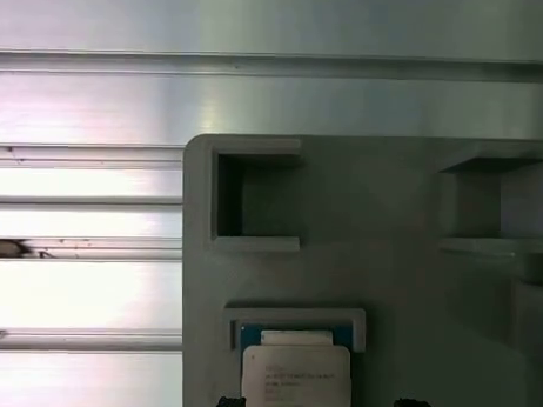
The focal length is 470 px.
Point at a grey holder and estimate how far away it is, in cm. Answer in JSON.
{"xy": [507, 189], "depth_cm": 19.0}
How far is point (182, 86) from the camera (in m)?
0.198
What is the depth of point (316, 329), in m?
0.184
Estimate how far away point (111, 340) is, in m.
0.201
